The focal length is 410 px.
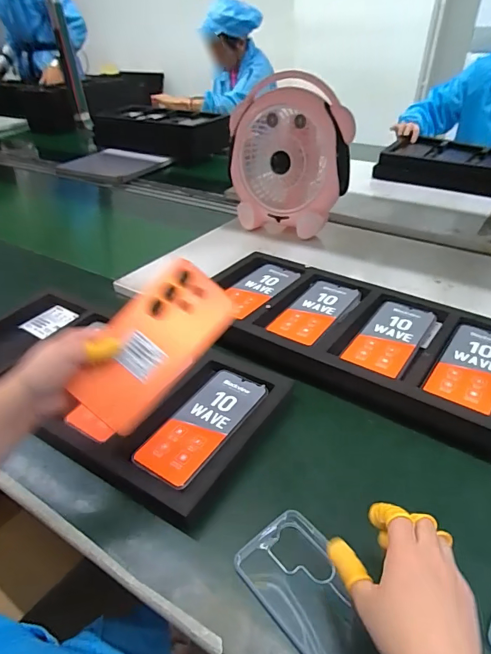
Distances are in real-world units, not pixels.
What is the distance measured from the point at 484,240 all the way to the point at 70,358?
85.3 centimetres

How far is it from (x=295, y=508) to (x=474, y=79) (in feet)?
5.321

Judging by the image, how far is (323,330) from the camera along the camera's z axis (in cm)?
58.1

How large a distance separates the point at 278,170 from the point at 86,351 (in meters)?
0.610

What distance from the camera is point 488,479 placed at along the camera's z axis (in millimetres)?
413

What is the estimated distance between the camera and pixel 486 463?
0.432 metres

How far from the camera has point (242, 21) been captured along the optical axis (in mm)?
1802

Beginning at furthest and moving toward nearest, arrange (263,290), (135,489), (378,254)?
(378,254) → (263,290) → (135,489)

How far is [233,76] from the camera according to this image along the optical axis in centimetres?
194.2

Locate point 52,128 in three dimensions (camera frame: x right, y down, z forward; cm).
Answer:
(-89.7, -90.4, 204.4)

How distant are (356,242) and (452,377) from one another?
0.490 metres

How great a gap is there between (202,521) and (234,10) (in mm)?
1985

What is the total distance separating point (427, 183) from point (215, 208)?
574 millimetres

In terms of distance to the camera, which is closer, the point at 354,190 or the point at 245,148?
the point at 245,148

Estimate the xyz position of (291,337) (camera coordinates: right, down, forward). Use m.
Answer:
(0.064, 0.018, 0.568)

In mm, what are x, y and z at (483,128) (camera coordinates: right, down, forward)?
(811, -664, 1490)

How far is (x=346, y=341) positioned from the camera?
55.4 cm

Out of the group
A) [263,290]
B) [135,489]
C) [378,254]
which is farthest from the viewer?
[378,254]

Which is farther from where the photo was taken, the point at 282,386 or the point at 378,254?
the point at 378,254

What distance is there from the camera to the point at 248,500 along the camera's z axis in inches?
15.68

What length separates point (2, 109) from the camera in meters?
2.158

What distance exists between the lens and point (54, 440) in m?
0.464
